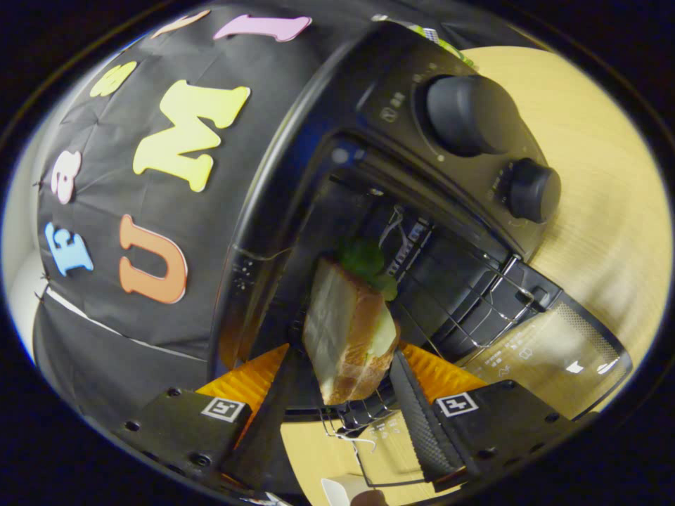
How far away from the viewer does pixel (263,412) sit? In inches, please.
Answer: 2.5
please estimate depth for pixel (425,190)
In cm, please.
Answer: 8.4
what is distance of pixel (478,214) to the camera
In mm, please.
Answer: 95
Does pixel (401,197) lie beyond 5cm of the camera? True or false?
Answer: true
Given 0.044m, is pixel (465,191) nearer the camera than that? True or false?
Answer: false
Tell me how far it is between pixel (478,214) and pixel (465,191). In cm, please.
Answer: 1.9
